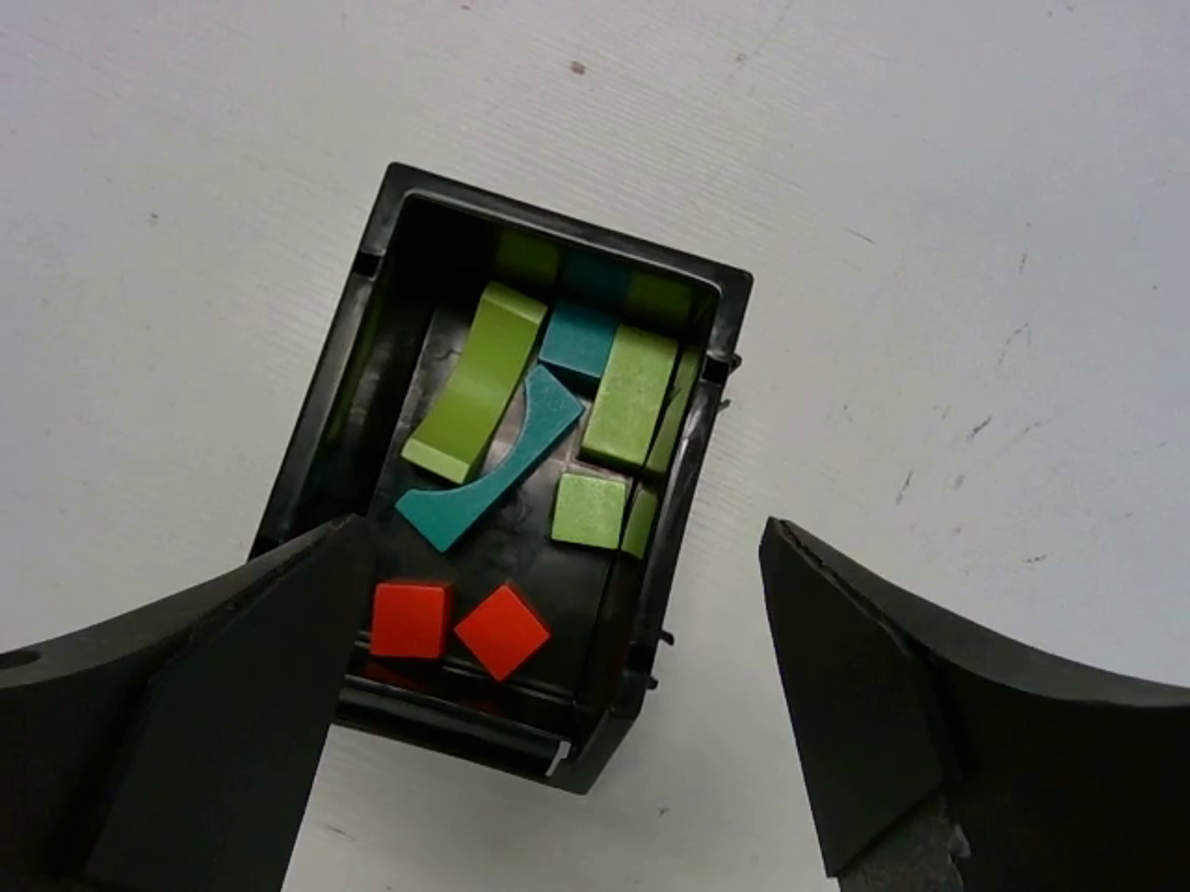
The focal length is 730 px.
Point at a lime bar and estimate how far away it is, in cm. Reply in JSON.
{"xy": [449, 445], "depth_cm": 26.6}
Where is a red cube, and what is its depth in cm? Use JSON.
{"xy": [411, 612], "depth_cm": 25.7}
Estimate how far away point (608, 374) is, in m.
0.27
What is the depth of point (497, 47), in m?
0.31
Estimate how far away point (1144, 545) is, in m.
0.31
